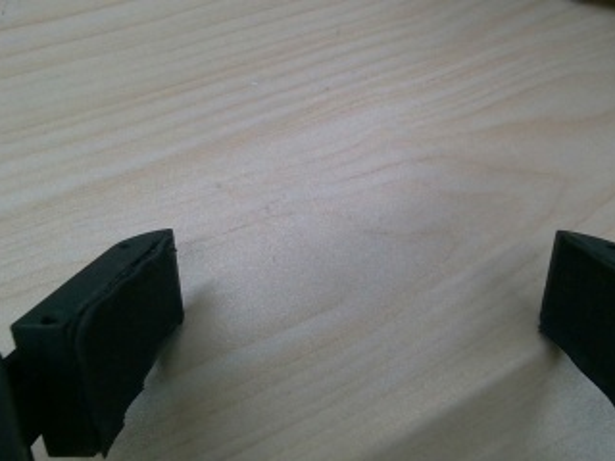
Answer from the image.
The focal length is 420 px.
As far as I can tell, the spot at <223, 125> is 12.8 cm from the camera.
In camera coordinates, the spot at <93, 296> has a depth of 6.7 cm.
Looking at the spot at <97, 289> and the spot at <571, 198>, what sits nearer the lens is the spot at <97, 289>.
From the lens, the spot at <152, 388> is about 9.5 cm away.
Along the camera's viewing axis, the spot at <546, 254> is 10.5 cm out.
The spot at <300, 431> has a depth from the camera of 8.9 cm.
The actual distance between the spot at <546, 254> and the spot at <93, 296> is close to 10.3 cm.
